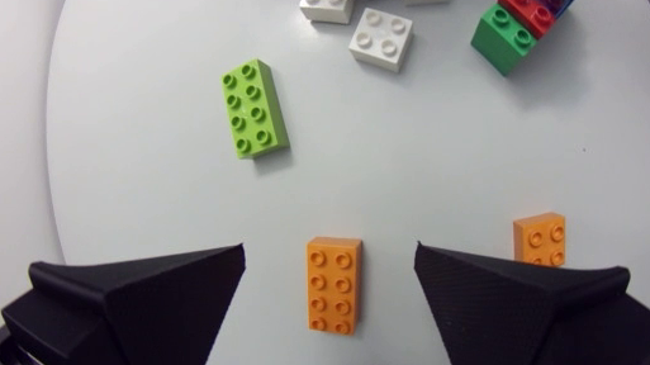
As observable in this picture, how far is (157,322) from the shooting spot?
0.056 metres

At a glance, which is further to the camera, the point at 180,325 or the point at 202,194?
the point at 202,194

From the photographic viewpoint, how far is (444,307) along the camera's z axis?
89 mm

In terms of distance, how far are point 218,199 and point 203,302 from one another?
146 mm

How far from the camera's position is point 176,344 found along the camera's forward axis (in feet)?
0.201

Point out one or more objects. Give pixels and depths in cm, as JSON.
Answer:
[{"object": "long orange brick", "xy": [335, 285], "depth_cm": 16.7}]

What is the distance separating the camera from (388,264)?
0.179 m

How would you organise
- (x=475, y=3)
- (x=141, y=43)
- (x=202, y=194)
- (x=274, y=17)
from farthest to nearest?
(x=141, y=43) → (x=202, y=194) → (x=274, y=17) → (x=475, y=3)

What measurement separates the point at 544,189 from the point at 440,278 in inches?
4.57

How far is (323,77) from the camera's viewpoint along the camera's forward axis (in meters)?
0.184

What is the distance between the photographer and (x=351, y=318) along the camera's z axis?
0.553 feet

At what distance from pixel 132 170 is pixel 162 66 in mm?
109

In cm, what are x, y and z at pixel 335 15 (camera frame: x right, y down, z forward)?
(0.7, -11.1, 17.0)

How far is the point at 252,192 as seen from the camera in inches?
8.07

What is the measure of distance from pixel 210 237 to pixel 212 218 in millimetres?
16

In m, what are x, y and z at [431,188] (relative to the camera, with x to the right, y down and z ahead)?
(0.065, 0.004, 0.168)

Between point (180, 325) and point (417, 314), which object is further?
point (417, 314)

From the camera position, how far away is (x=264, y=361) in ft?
0.705
